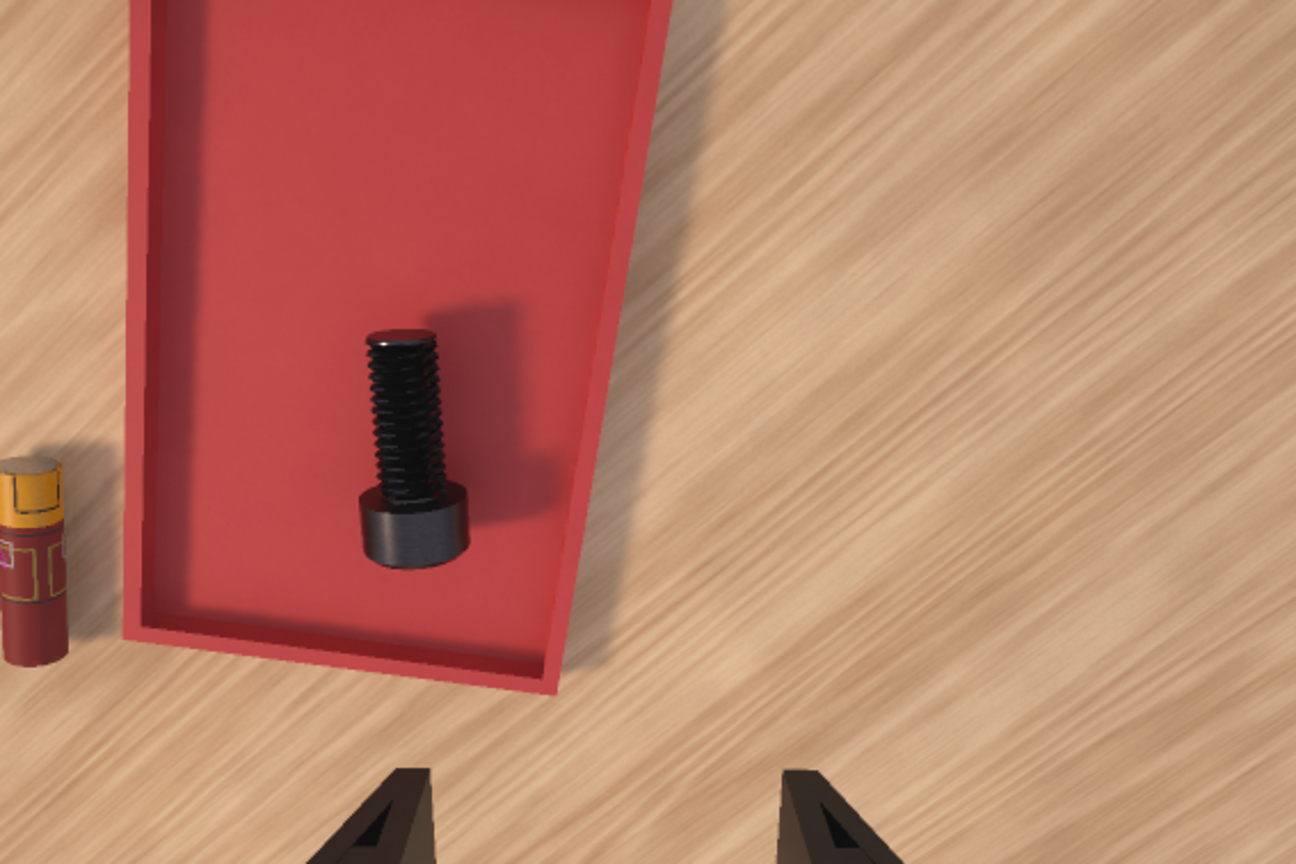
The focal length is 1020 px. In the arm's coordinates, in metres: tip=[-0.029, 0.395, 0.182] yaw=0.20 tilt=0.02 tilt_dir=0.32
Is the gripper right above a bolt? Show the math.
Bolt: pixel (410, 460)
Going straight down, the gripper lands at: (593, 426)
Offset right in the image ≈ -0.041 m
Offset up in the image ≈ -0.004 m
Image right, in the arm's axes = (cos(yaw), sin(yaw)) = (cos(0.20), sin(0.20)) = (0.980, 0.199)
Image up, in the arm's axes = (-sin(yaw), cos(yaw)) = (-0.199, 0.980)
Move = offset right · image right + offset up · image up = -0.041 · (0.980, 0.199) + (-0.004) · (-0.199, 0.980) = (-0.039, -0.012) m
Goal = tip + move = (-0.029, 0.395) + (-0.039, -0.012) = (-0.068, 0.383) m
Distance to move = √((-0.039)² + (-0.012)²) = 0.041 m
Lined up (within 0.02 m)? 0.041 ≥ 0.02, so no
